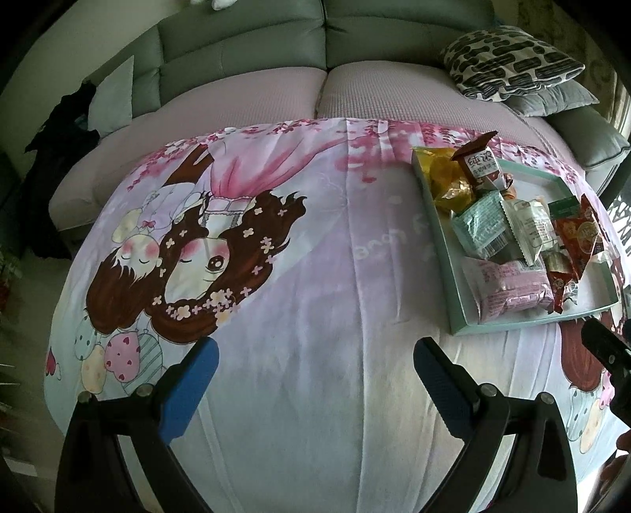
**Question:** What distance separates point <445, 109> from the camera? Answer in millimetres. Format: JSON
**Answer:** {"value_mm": 370}

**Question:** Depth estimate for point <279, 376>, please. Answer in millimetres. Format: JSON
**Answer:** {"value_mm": 181}

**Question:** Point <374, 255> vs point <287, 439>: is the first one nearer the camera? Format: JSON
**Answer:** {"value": false}

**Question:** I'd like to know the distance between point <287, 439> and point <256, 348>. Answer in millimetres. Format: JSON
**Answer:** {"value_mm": 81}

